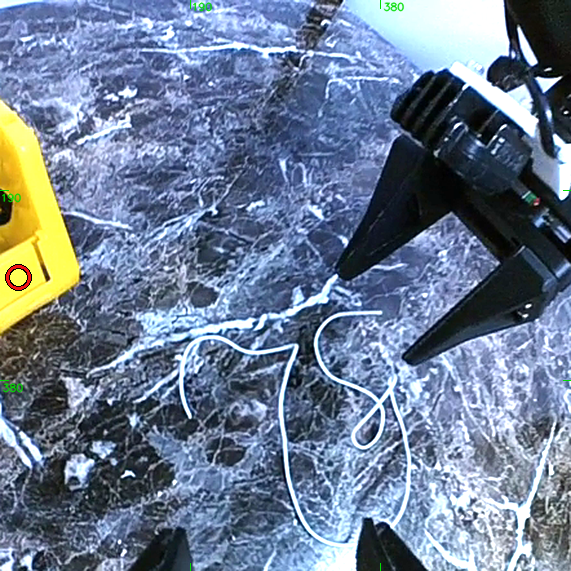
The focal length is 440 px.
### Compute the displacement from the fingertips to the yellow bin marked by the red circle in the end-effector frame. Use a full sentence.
From the current fingertip position, the yellow bin marked by the red circle is reached by moving 10.3 centimeters left, 3.4 centimeters up and 9.0 centimeters forward.

